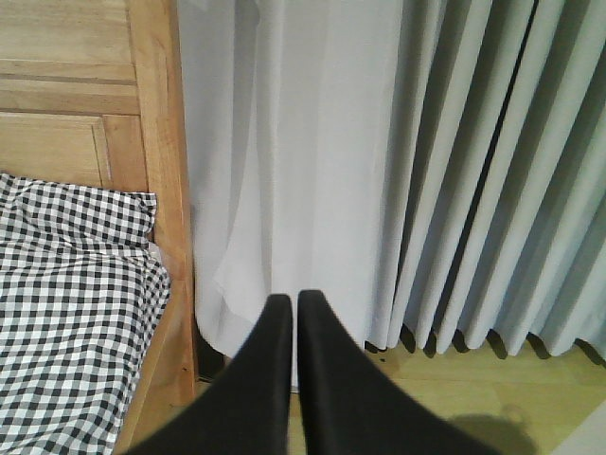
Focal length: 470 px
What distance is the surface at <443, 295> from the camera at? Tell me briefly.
Measured from the camera, the surface at <443, 295> is 128.5 centimetres away.
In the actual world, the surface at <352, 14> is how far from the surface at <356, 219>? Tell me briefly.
A string stretched from the surface at <352, 14> to the surface at <356, 219> would measure 40.4 centimetres.
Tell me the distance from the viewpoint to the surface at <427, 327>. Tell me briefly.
Relative to the camera, the surface at <427, 327> sits at a depth of 131.3 centimetres.
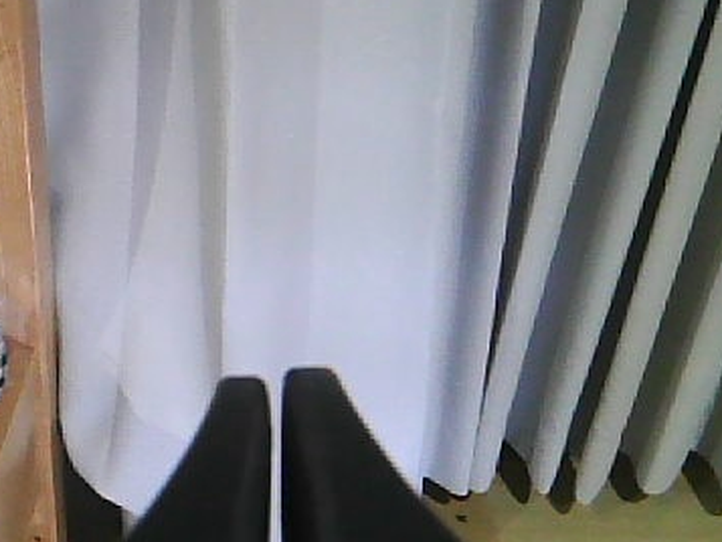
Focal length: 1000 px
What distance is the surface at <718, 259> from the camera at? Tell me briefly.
Measured from the camera, the surface at <718, 259> is 123.2 centimetres away.
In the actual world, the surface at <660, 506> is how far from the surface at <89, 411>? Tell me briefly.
A string stretched from the surface at <660, 506> to the surface at <89, 411> would measure 80.7 centimetres.
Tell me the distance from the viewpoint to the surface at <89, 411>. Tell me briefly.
Relative to the camera, the surface at <89, 411> sits at a depth of 113.5 centimetres.
